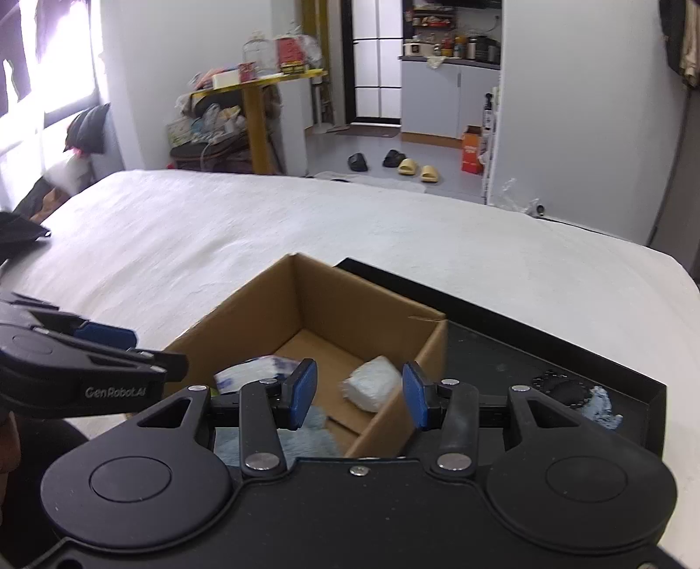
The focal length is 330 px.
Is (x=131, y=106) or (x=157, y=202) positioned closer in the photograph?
(x=157, y=202)

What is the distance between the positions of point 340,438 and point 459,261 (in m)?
0.308

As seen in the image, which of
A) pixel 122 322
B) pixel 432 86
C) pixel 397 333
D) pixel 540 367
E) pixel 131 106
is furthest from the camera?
pixel 432 86

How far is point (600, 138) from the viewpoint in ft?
3.271

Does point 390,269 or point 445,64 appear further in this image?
point 445,64

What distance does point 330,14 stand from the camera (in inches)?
88.97

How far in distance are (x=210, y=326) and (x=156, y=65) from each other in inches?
63.14

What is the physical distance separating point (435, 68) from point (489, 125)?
96.9 cm

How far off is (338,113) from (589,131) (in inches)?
95.28

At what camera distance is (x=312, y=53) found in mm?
871

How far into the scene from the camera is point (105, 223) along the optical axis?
0.639 meters

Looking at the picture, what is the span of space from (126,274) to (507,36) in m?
1.518

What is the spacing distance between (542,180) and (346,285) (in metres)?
1.363

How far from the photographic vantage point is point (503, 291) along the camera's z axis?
0.400 meters

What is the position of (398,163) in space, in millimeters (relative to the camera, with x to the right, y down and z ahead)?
(245, -794, 1930)

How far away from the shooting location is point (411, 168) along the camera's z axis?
1832 mm

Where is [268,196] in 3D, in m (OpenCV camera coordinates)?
(-0.192, -0.199, 0.654)

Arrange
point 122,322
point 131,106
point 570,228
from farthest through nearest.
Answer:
1. point 131,106
2. point 570,228
3. point 122,322

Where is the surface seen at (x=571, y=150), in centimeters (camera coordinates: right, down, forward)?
(91.2, -60.3, 109.6)

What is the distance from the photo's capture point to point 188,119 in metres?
1.309

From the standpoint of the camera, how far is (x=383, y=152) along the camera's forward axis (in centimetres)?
222.3

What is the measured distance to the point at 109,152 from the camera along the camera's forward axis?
54.55 inches

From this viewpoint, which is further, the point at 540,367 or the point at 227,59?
the point at 227,59
